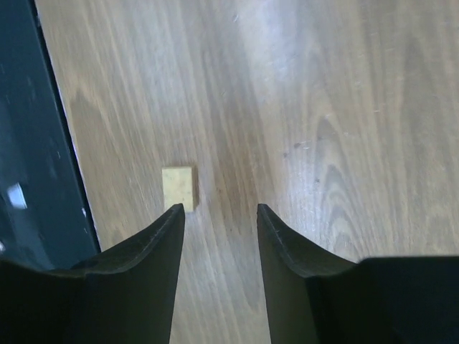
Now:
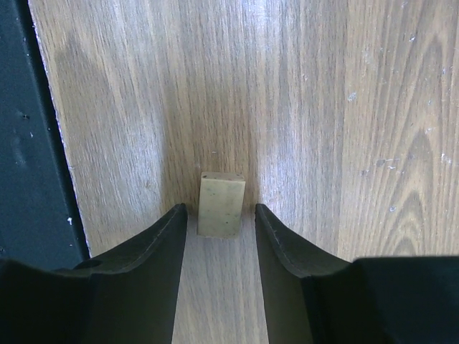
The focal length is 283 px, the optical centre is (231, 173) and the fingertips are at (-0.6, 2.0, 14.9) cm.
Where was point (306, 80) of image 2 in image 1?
[226, 94]
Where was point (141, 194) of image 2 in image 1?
[127, 187]
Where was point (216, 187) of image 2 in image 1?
[172, 173]
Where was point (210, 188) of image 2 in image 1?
[167, 174]
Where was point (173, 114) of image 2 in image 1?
[142, 129]
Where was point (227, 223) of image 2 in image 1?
[183, 199]
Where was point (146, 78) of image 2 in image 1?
[123, 109]
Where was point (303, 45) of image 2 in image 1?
[219, 73]
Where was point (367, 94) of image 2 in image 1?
[273, 95]
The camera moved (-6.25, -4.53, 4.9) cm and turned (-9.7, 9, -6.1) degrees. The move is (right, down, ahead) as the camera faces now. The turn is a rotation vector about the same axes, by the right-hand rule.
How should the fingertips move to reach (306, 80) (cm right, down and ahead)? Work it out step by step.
Match in image 1: (226, 94)
Lens distortion: small
Without the rotation = (226, 94) rotated by (9.7, -9, 6.1) degrees = (191, 35)
Parallax in x = 191 − 306 = -115 px
Pixels from centre = 191 − 231 = -40 px
Depth = (focal length × move right − pixels from centre × move ahead) / parallax = (283 × (-6.25) − (-40) × 4.9) / (-115) = (-1768.75 − (-196)) / (-115) = -1572.75 / (-115) = 13.7 cm
Right of the camera = (x − centre x) × depth / focal length = (306 − 231) × 13.7 / 283 = 3.6 cm
Down from the camera = (y − centre y) × depth / focal length = (80 − 173) × 13.7 / 283 = -4.5 cm
From the fingertips = (right, down, depth) − fingertips = (3.6, -4.5, 13.7) − (-0.6, 2.0, 14.9) = (4.2, -6.5, -1.2) cm
Between the fingers? no
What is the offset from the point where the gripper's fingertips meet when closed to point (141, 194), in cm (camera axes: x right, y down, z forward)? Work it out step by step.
Match in image 1: (127, 187)
Lens distortion: small
Without the rotation = (127, 187) rotated by (9.7, -9, 6.1) degrees = (73, 123)
Parallax in y = 123 − 194 = -71 px
Pixels from centre = 123 − 173 = -50 px
Depth = (focal length × move down − pixels from centre × move ahead) / parallax = (283 × (-4.53) − (-50) × 4.9) / (-71) = (-1281.99 − (-245)) / (-71) = -1036.99 / (-71) = 14.6 cm
Right of the camera = (x − centre x) × depth / focal length = (141 − 231) × 14.6 / 283 = -4.6 cm
Down from the camera = (y − centre y) × depth / focal length = (194 − 173) × 14.6 / 283 = 1.1 cm
From the fingertips = (right, down, depth) − fingertips = (-4.6, 1.1, 14.6) − (-0.6, 2.0, 14.9) = (-4.0, -0.9, -0.3) cm
Between the fingers? maybe
